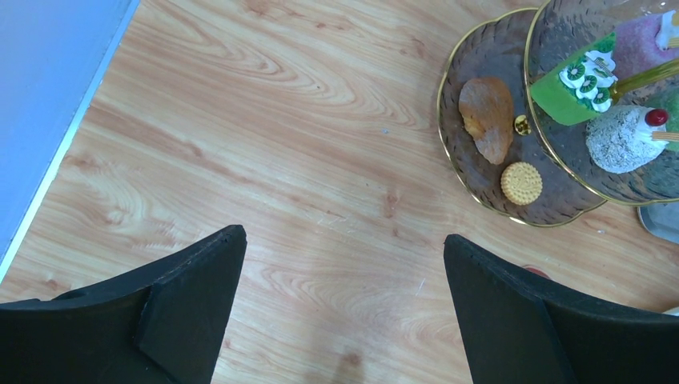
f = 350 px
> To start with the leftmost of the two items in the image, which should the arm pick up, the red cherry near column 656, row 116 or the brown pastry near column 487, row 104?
the brown pastry
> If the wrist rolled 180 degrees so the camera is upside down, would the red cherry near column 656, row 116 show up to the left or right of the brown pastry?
left
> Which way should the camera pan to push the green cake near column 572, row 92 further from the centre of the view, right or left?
left
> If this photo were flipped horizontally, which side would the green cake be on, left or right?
left
